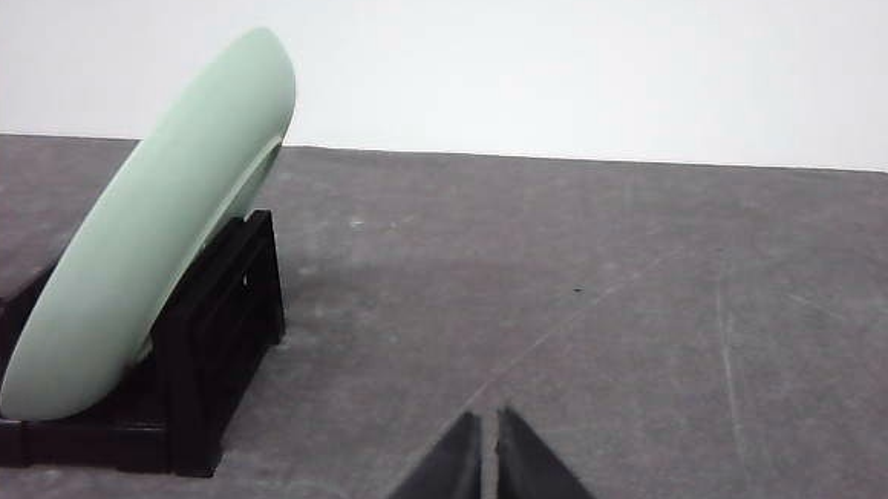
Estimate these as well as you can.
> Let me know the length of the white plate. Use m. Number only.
0.18
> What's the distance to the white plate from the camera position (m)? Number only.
0.24
